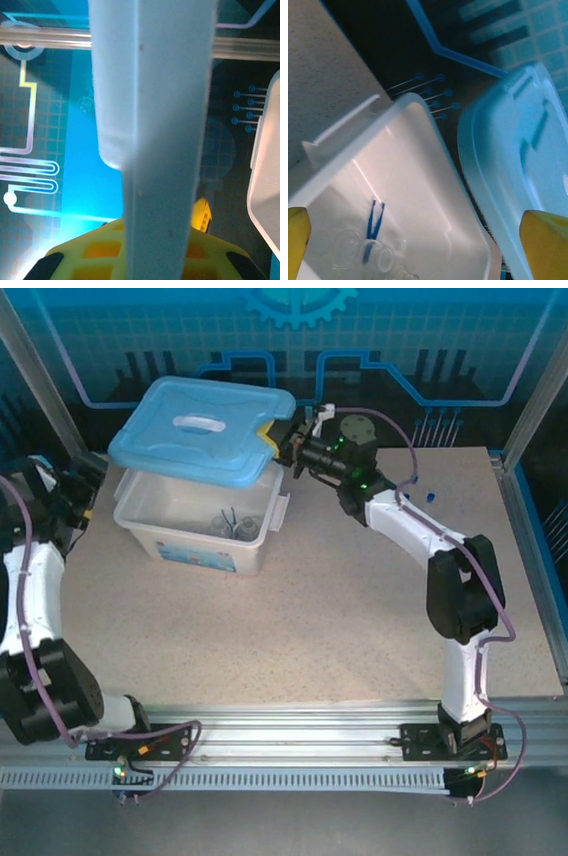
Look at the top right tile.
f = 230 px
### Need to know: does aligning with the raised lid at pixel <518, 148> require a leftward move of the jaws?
no

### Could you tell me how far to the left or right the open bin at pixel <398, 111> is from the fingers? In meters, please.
0.018 m left, roughly.

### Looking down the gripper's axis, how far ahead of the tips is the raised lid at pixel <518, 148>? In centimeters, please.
It's 7.2 cm.

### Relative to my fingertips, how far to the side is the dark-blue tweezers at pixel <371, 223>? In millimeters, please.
77 mm left, more or less.

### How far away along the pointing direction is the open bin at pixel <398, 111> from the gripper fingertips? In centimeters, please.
Roughly 18.0 cm.

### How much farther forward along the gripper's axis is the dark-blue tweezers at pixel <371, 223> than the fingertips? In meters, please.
It's 0.234 m.

